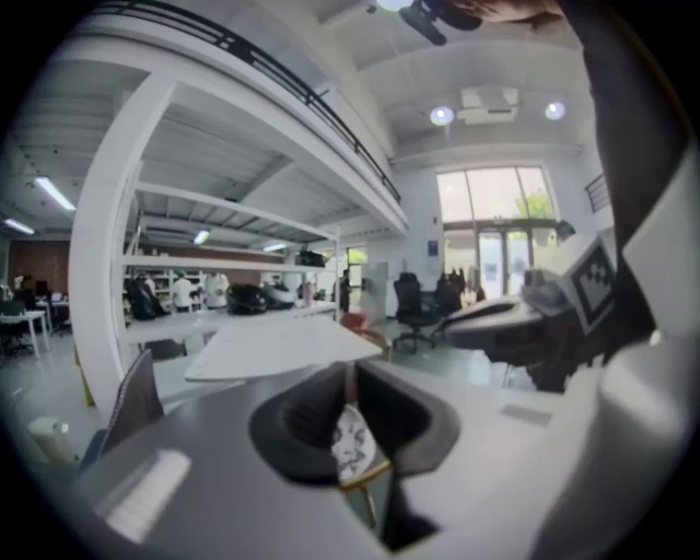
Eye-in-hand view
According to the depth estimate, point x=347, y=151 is 1.8 metres from the camera.
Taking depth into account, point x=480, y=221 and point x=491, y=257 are 1.0 metres apart.
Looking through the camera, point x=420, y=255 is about 4.1 metres away.
